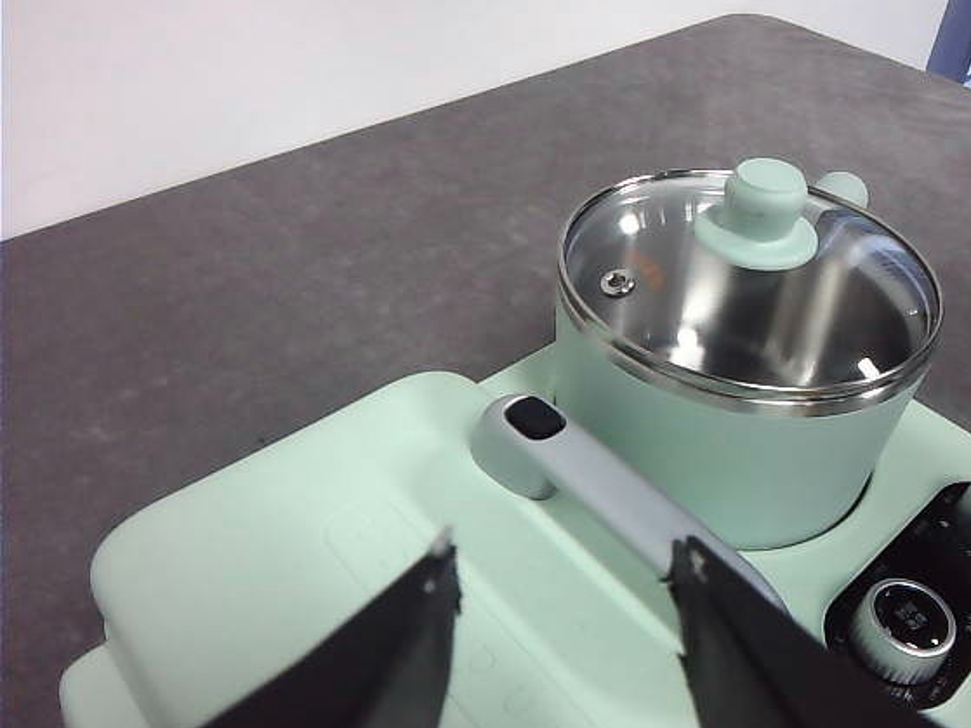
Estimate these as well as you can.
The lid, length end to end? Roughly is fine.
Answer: I make the lid about 15 cm.
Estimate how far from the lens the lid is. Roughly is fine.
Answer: 31 cm, roughly.
